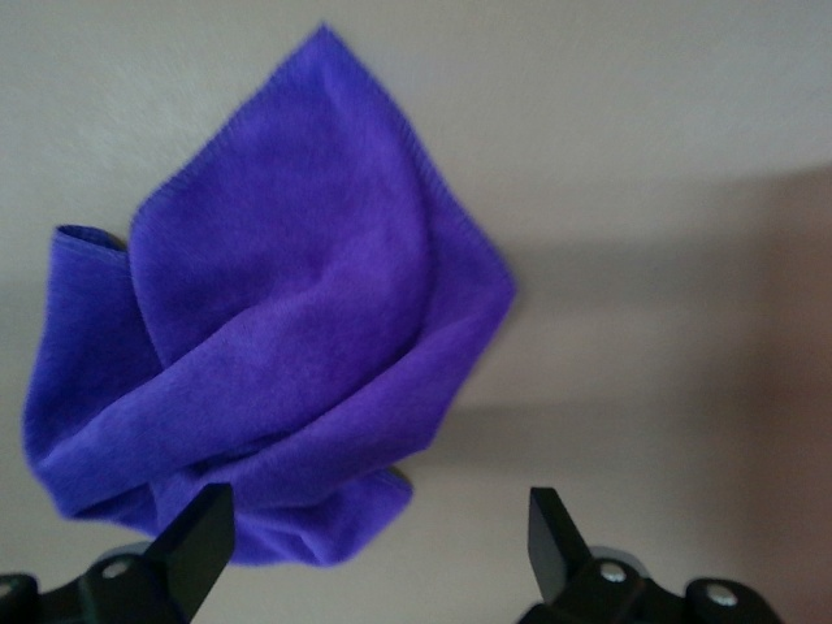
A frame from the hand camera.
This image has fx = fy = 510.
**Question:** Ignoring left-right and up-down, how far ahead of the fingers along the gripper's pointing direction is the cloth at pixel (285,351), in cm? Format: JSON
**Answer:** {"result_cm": 4.1}

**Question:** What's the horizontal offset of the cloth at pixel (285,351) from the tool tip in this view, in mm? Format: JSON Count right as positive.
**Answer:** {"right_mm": -42}

